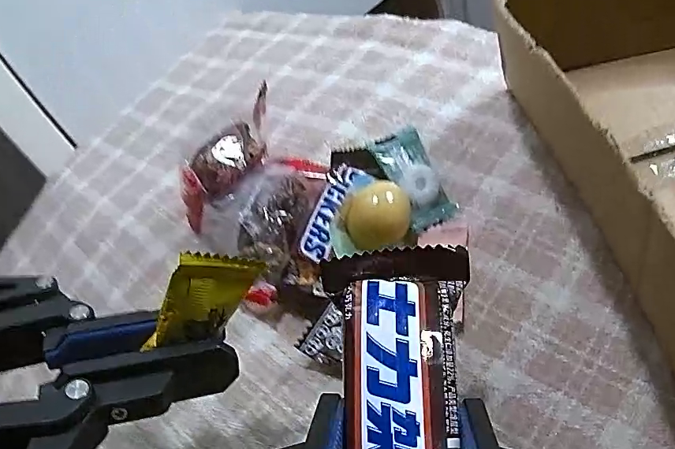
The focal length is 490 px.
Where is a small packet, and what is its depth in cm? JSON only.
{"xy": [402, 157], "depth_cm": 21.2}
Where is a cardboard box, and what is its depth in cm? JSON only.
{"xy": [609, 50], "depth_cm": 23.4}
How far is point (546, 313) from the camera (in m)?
0.18
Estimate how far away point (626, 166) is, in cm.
12.9
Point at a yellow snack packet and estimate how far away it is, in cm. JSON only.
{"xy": [205, 292], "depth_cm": 12.7}
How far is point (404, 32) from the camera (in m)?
0.30
